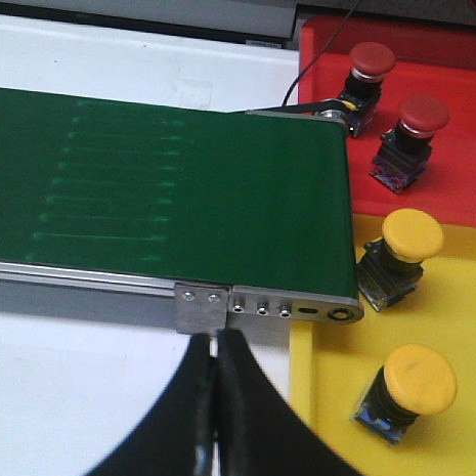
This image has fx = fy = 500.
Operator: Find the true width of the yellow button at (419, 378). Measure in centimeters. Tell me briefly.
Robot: 3.7 centimeters or so.
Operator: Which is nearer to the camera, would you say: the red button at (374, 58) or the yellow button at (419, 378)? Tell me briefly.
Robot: It looks like the yellow button is nearer.
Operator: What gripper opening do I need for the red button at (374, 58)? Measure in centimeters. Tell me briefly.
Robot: About 3.6 centimeters across.
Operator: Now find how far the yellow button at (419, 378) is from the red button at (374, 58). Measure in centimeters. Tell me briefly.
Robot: Just about 26.6 centimeters.
